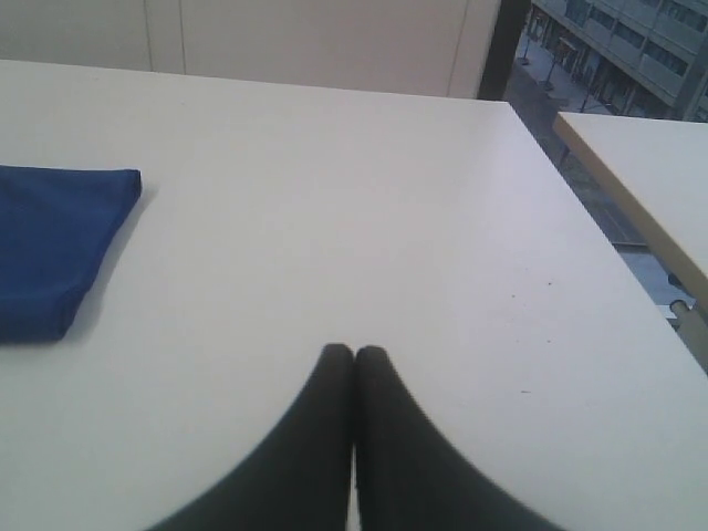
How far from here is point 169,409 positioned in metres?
0.293

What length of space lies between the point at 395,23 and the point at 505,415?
917 millimetres

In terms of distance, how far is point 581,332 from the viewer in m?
0.379

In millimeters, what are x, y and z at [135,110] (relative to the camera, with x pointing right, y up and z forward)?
(-239, 146, 606)

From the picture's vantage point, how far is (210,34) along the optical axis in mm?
1056

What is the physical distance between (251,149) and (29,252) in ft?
0.787

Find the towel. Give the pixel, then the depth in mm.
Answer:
(50, 245), 379 mm

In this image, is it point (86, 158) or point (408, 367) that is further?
point (86, 158)

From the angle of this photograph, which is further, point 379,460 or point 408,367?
point 408,367

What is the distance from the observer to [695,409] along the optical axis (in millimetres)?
331

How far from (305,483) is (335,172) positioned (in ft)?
1.571

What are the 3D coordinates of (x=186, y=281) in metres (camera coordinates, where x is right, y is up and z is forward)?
(-0.115, -0.027, 0.379)

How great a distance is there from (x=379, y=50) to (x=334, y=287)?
2.699ft

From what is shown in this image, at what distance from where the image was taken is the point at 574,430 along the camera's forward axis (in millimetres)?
309

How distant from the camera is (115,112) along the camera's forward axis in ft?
1.952

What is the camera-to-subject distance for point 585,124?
739mm

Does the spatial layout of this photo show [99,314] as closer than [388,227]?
Yes

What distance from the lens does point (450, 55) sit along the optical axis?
111.7 cm
